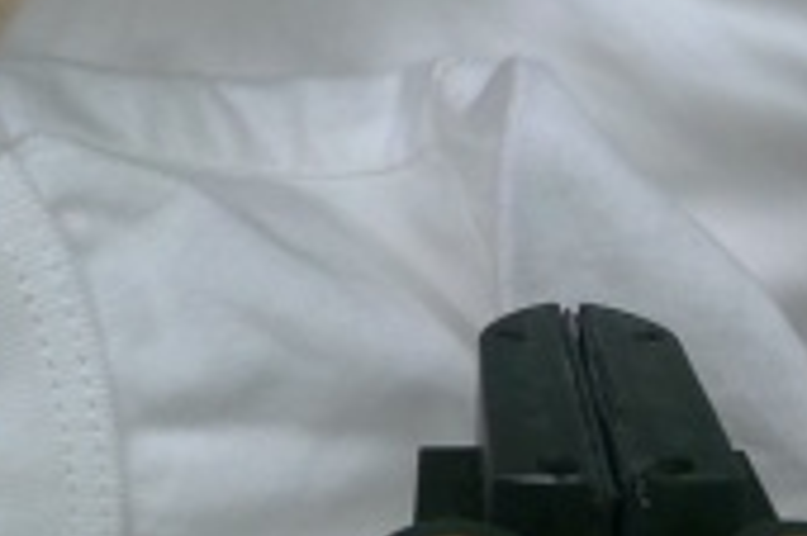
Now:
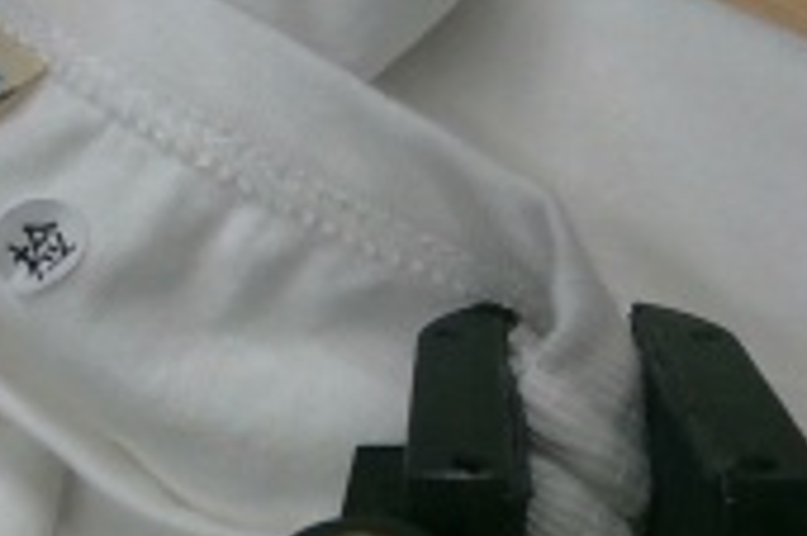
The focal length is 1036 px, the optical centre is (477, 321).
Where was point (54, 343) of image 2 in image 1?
out of view
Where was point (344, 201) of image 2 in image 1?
out of view
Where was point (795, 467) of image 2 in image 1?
on the gripper
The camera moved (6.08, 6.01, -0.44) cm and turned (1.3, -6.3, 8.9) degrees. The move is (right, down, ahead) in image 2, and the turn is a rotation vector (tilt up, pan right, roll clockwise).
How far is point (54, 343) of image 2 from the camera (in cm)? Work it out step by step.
In image 1: out of view, so can't triangulate
Depth by eye ≈ 10.7 cm
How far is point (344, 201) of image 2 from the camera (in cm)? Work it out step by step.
In image 1: out of view, so can't triangulate
Depth by eye ≈ 10.2 cm
